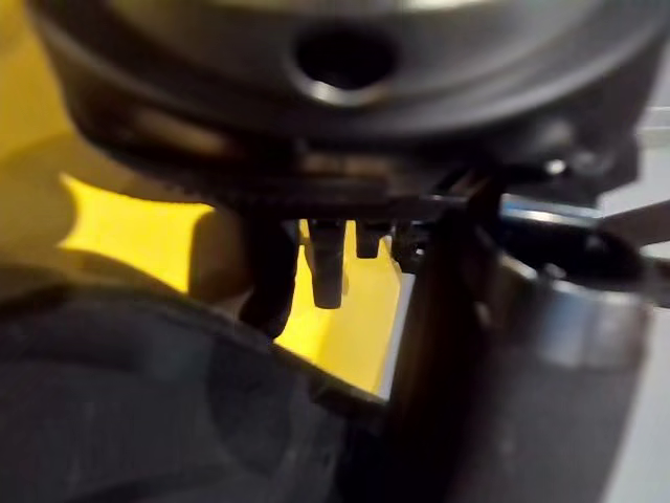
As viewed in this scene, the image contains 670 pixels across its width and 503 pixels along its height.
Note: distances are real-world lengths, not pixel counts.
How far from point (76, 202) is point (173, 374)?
50mm

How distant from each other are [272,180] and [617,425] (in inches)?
2.46

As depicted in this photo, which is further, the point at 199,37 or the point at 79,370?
the point at 79,370

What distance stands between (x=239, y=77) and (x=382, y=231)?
0.070 metres

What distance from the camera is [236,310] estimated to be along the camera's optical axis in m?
0.119

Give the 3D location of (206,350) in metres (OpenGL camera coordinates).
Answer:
(-0.033, -0.019, -0.073)

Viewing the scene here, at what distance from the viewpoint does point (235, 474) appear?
6.7 centimetres

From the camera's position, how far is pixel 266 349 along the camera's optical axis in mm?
79

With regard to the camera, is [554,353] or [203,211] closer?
[554,353]

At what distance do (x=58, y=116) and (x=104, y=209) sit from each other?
0.074ft

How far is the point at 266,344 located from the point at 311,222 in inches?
1.37

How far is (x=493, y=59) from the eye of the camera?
40mm

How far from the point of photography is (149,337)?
69 millimetres

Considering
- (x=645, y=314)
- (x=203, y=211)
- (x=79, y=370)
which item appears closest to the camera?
(x=645, y=314)

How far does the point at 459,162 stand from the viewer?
4.9 centimetres

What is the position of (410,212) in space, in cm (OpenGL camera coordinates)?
(1.2, 1.1, -6.1)

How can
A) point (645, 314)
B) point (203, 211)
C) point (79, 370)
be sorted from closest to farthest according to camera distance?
point (645, 314) → point (79, 370) → point (203, 211)

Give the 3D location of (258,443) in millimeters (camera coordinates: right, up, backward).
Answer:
(-20, -39, -70)

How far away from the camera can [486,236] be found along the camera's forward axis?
45mm

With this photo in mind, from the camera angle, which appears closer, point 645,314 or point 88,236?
point 645,314

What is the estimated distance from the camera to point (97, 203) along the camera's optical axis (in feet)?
0.267

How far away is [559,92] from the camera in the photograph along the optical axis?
0.042 m
